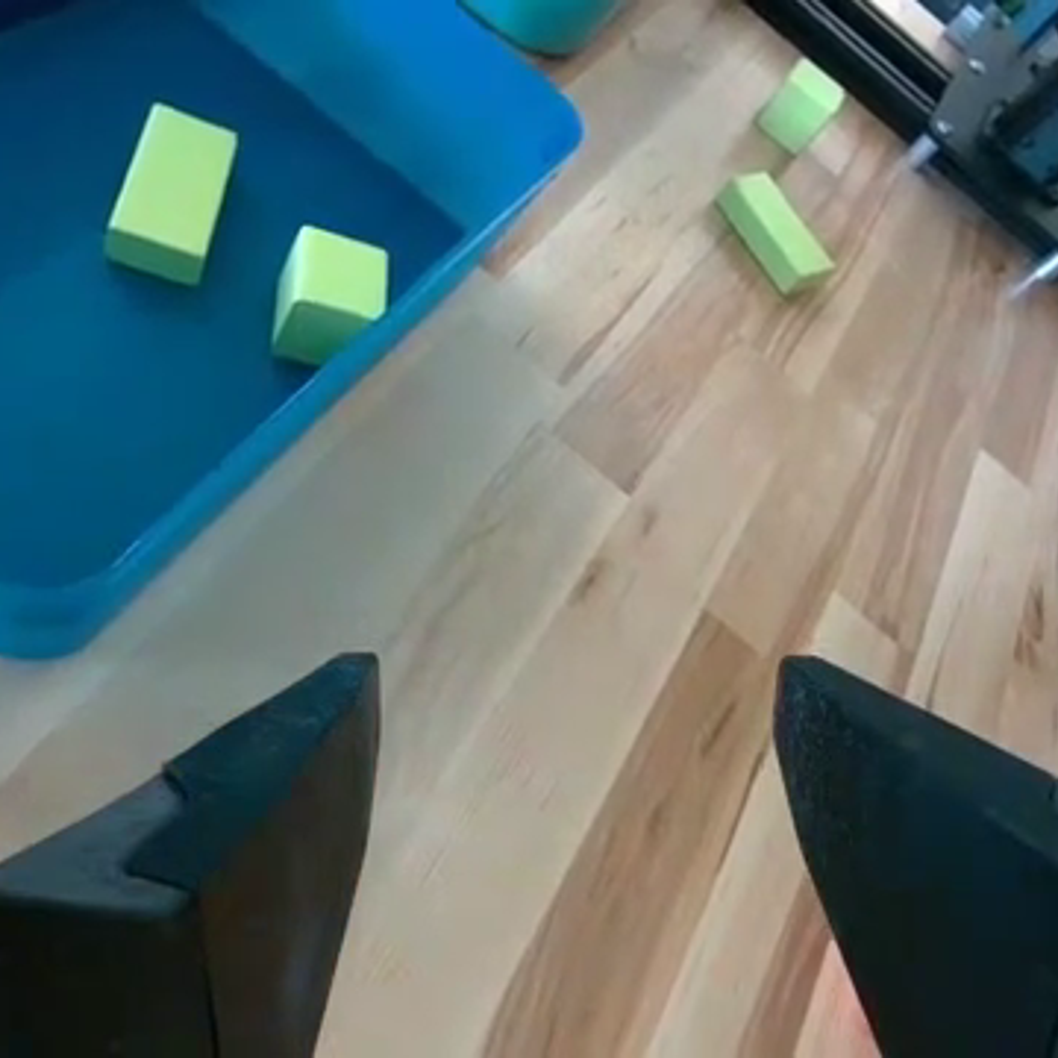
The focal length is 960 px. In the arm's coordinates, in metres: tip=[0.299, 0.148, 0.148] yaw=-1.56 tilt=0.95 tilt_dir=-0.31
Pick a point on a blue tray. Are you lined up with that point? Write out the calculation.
Blue tray: at (16, 407)
Going straight down, the gripper lands at: (286, 921)
Offset right in the picture ≈ -0.094 m
Offset up in the picture ≈ 0.131 m
Picture right, in the arm's axes = (cos(yaw), sin(yaw)) = (cos(-1.56), sin(-1.56)) = (0.011, -1.000)
Picture up, in the arm's axes = (-sin(yaw), cos(yaw)) = (1.000, 0.011)
Move = offset right × picture right + offset up × picture up = -0.094 × (0.011, -1.000) + 0.131 × (1.000, 0.011) = (0.130, 0.095) m
Goal = tip + move = (0.299, 0.148) + (0.130, 0.095) = (0.429, 0.243) m
Length of the move = √(0.130² + 0.095²) = 0.161 m
Lined up (within 0.02 m)? 0.161 ≥ 0.02, so no
